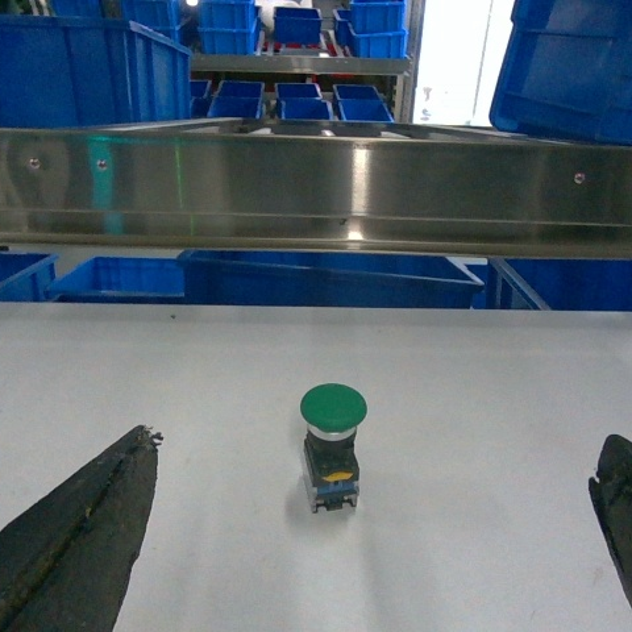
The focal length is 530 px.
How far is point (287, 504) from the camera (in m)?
0.33
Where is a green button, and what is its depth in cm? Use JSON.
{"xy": [333, 448], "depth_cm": 29.8}
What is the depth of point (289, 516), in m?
0.32
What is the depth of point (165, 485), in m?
0.34
